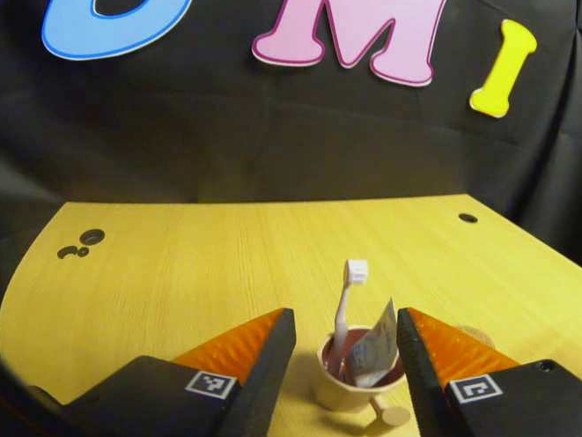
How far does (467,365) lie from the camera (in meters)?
0.078

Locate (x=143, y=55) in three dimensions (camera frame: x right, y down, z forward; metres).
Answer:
(-0.248, -0.267, 0.325)

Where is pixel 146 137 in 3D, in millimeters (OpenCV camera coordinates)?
(-259, -147, 430)

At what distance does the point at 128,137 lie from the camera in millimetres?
420

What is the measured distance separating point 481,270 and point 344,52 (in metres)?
0.498

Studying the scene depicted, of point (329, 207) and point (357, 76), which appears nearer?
point (357, 76)

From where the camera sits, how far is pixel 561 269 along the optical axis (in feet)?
1.271

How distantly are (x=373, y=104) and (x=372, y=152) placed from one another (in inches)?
4.52

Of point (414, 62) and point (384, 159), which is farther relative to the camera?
point (384, 159)

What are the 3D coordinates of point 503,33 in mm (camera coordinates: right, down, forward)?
(461, -480, 372)

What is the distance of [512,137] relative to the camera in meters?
0.574

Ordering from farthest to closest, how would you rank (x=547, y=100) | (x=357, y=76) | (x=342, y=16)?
(x=547, y=100), (x=357, y=76), (x=342, y=16)

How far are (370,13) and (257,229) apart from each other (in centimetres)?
47.1

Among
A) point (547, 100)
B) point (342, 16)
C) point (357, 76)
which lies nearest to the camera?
point (342, 16)

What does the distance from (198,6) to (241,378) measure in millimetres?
476

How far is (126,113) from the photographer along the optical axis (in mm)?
387

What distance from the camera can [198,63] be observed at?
0.360m

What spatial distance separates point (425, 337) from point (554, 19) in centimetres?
99.8

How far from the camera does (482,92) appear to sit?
1.546ft

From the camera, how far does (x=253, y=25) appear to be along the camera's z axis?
33.1 centimetres

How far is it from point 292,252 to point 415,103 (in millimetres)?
394

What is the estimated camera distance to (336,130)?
0.485 m

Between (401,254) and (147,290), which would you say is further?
(401,254)
